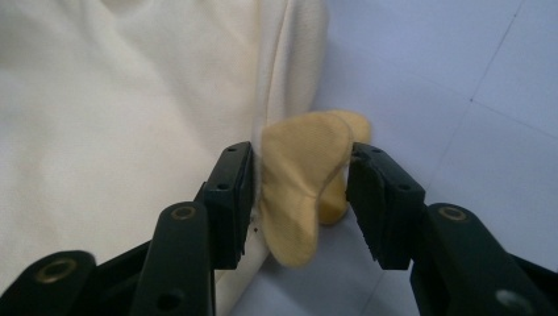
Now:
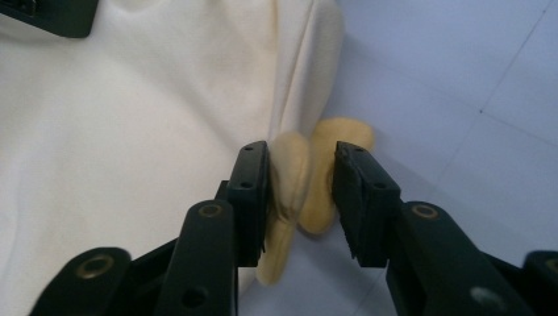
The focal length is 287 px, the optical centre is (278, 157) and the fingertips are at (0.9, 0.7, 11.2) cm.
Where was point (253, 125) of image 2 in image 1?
[239, 123]
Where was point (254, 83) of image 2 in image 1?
[243, 77]
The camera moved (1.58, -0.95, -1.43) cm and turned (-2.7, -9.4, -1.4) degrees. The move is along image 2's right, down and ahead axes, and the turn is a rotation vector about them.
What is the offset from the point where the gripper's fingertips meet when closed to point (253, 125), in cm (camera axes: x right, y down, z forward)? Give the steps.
Same point in image 1: (239, 123)
Lens distortion: small
Without the rotation = (239, 123) rotated by (2.7, 9.4, 1.4) degrees = (287, 109)
Parallax in x = 287 − 253 = 34 px
Pixels from centre = 287 − 278 = 9 px
Depth = (focal length × move right − pixels from centre × move ahead) / parallax = (287 × 1.58 − 9 × (-1.43)) / 34 = (453.46 − (-12.87)) / 34 = 466.33 / 34 = 13.7 cm
Right of the camera = (x − centre x) × depth / focal length = (253 − 278) × 13.7 / 287 = -1.2 cm
Down from the camera = (y − centre y) × depth / focal length = (125 − 157) × 13.7 / 287 = -1.5 cm
From the fingertips = (right, down, depth) − fingertips = (-1.2, -1.5, 13.7) − (0.9, 0.7, 11.2) = (-2.1, -2.2, 2.5) cm
Between the fingers? no
